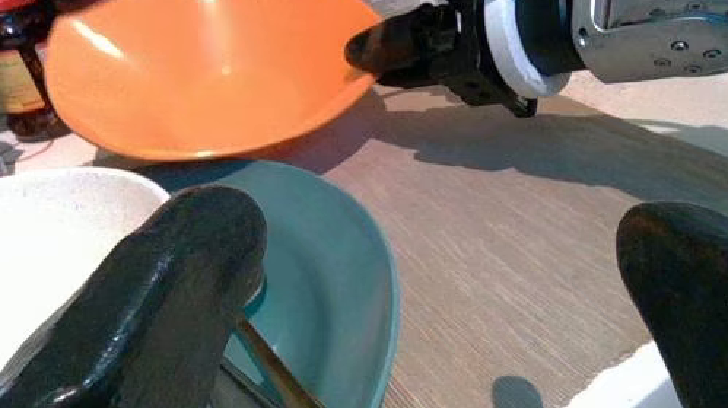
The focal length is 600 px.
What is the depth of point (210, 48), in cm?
41.0
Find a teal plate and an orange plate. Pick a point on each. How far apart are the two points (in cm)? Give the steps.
Teal plate: pixel (324, 312), depth ≈ 20.6 cm
Orange plate: pixel (212, 63), depth ≈ 40.8 cm
Offset across the image ≈ 15.6 cm
Depth offset = 40.8 - 20.6 = 20.2 cm
Distance = √(offset across the image² + depth offset²) = √(15.6² + 20.2²) = 25.5 cm
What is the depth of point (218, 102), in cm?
39.0
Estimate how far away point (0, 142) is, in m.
0.47
